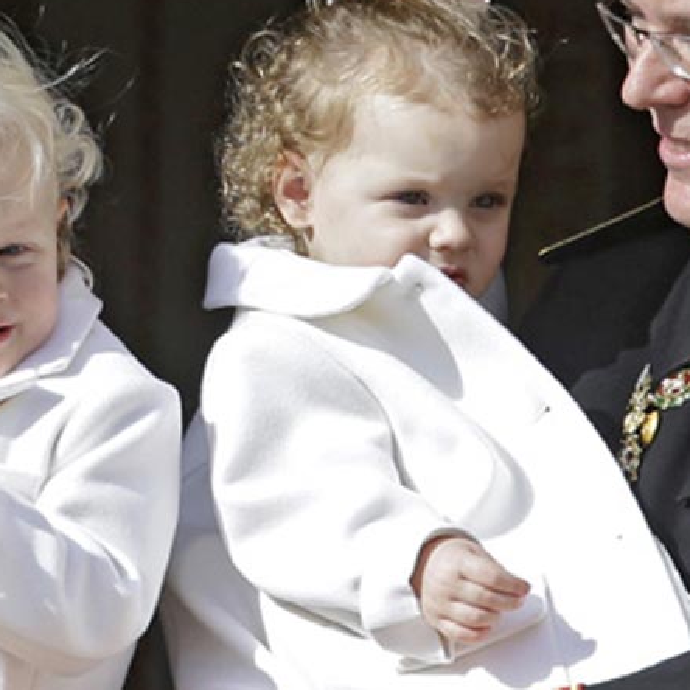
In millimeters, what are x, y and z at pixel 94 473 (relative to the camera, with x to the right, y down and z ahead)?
(-272, 139, 6845)

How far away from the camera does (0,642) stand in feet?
22.0

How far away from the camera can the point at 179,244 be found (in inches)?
435

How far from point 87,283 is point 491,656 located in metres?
0.83

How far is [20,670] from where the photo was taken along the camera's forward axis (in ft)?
22.4

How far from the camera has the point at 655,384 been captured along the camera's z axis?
7.34m

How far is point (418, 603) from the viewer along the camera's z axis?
6637 millimetres

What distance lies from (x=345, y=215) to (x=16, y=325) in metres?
0.69

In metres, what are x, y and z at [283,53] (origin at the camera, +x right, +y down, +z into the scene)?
(-0.08, -0.37, 7.97)

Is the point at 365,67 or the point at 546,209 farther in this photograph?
the point at 546,209

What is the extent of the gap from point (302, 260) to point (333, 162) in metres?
0.26

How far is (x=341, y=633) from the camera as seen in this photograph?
22.7 feet

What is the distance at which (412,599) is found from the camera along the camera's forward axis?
6.63 metres

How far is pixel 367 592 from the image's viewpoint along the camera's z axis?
6676 mm

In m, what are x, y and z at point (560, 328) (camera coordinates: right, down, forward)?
(0.27, -0.02, 7.86)

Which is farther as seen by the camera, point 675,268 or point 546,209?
point 546,209

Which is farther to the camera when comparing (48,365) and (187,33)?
(187,33)

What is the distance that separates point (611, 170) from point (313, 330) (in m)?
3.71

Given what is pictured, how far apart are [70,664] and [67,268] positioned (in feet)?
2.27

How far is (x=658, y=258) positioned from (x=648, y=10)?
671 millimetres

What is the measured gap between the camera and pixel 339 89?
768cm
